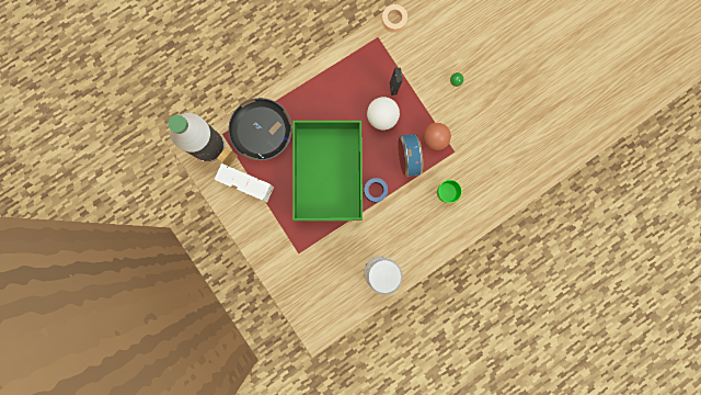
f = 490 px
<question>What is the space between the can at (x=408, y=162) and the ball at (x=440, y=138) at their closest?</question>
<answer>~2 cm.</answer>
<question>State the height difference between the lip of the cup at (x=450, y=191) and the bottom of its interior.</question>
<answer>~3 cm.</answer>
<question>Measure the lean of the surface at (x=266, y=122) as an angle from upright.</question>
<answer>~90 degrees.</answer>
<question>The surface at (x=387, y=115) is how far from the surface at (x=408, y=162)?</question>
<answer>~11 cm.</answer>
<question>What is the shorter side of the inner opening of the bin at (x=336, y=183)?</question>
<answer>~13 cm.</answer>
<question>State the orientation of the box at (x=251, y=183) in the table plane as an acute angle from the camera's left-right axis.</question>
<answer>~23 degrees.</answer>
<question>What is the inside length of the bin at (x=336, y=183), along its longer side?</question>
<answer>~19 cm.</answer>
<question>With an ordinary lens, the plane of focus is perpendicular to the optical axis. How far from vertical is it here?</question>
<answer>~85 degrees.</answer>
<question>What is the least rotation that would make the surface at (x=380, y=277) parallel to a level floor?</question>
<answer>~0 degrees.</answer>
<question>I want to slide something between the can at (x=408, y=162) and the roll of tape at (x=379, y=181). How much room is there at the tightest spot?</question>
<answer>~4 cm.</answer>
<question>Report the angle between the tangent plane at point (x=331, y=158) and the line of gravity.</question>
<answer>~90 degrees.</answer>
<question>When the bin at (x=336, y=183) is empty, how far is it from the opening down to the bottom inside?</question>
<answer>~6 cm.</answer>
